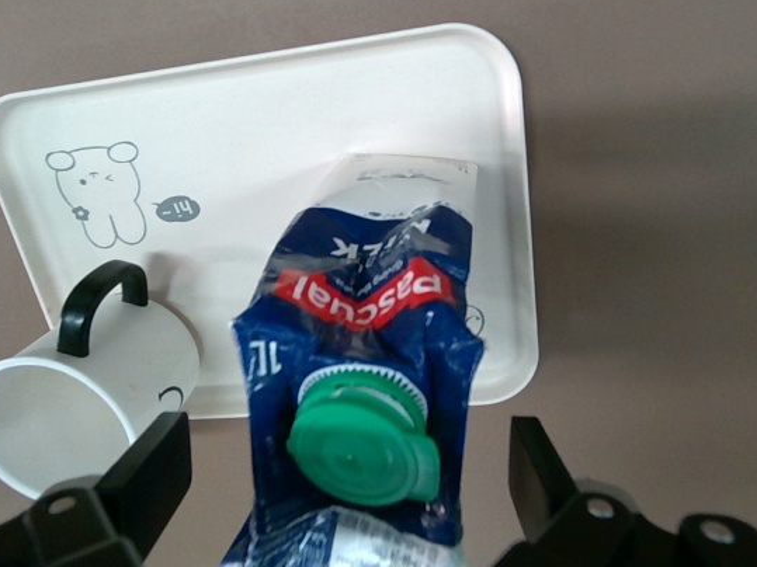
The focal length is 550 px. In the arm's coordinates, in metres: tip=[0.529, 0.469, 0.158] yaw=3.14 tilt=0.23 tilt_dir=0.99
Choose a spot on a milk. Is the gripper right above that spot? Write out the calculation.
Milk: at (361, 301)
Where the gripper would land: (355, 429)
Error right in the image ≈ 0.003 m
Error up in the image ≈ 0.042 m
Image right, in the arm's axes = (cos(yaw), sin(yaw)) = (cos(3.14), sin(3.14)) = (-1.000, 0.002)
Image up, in the arm's axes = (-sin(yaw), cos(yaw)) = (-0.002, -1.000)
Move = error right · image right + error up · image up = 0.003 · (-1.000, 0.002) + 0.042 · (-0.002, -1.000) = (-0.003, -0.042) m
Target = tip + move = (0.529, 0.469) + (-0.003, -0.042) = (0.526, 0.427) m
Distance to move = √((-0.003)² + (-0.042)²) = 0.042 m
Lined up (within 0.02 m)? 0.042 ≥ 0.02, so no
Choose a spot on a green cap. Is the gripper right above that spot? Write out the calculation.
Green cap: at (361, 445)
Where the gripper would land: (355, 429)
Error right in the image ≈ 0.009 m
Error up in the image ≈ 0.026 m, after correcting for the viewing angle (in raw pixels, the point is below the landing spot)
Image right, in the arm's axes = (cos(yaw), sin(yaw)) = (cos(3.14), sin(3.14)) = (-1.000, 0.002)
Image up, in the arm's axes = (-sin(yaw), cos(yaw)) = (-0.002, -1.000)
Move = error right · image right + error up · image up = 0.009 · (-1.000, 0.002) + 0.026 · (-0.002, -1.000) = (-0.009, -0.026) m
Target = tip + move = (0.529, 0.469) + (-0.009, -0.026) = (0.520, 0.443) m
Distance to move = √((-0.009)² + (-0.026)²) = 0.028 m
Lined up (within 0.02 m)? 0.028 ≥ 0.02, so no
